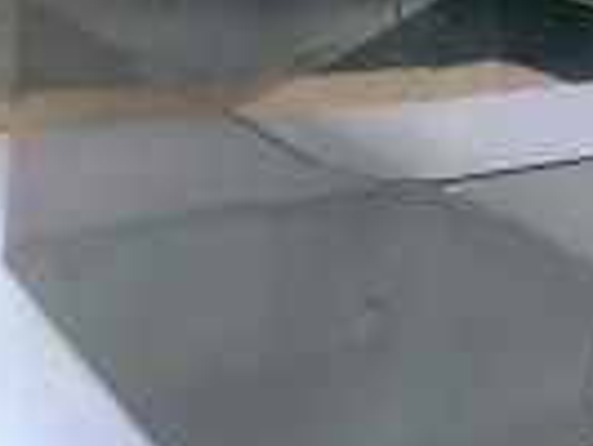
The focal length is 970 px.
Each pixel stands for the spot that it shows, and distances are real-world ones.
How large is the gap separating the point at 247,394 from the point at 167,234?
4.4 centimetres

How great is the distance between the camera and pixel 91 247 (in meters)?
0.276

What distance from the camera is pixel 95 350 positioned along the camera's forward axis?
28.1 centimetres

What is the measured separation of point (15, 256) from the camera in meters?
0.318

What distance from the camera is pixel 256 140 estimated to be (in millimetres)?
210

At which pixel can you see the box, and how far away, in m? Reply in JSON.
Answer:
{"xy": [434, 243], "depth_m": 0.216}

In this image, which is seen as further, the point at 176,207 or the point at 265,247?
the point at 176,207

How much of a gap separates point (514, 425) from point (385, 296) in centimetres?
7.8

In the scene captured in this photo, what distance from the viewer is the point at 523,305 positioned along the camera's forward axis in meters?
0.248

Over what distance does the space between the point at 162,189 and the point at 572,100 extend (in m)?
0.226

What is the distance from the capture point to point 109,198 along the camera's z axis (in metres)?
0.262

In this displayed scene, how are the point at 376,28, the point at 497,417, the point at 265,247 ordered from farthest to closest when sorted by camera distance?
the point at 376,28
the point at 497,417
the point at 265,247

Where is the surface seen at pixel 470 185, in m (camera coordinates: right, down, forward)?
(0.034, -0.008, 0.214)

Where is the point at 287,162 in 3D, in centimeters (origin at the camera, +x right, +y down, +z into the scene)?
(-0.3, -1.3, 20.5)

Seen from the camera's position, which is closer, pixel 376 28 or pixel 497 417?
pixel 497 417

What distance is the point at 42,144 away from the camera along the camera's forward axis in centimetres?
29.0

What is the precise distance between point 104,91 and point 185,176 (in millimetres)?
41

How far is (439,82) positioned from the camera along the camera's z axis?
454 mm
